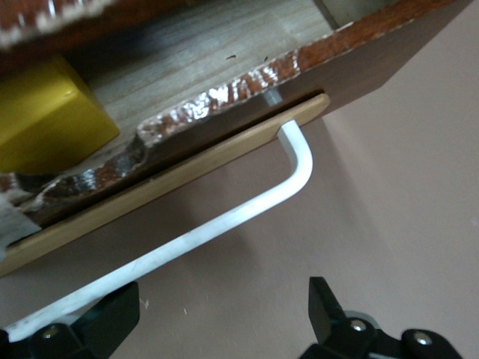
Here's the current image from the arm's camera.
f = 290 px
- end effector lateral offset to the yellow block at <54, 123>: left 69 millimetres
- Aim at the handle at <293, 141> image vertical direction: up
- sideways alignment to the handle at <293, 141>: right 35 millimetres
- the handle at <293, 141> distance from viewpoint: 141 millimetres
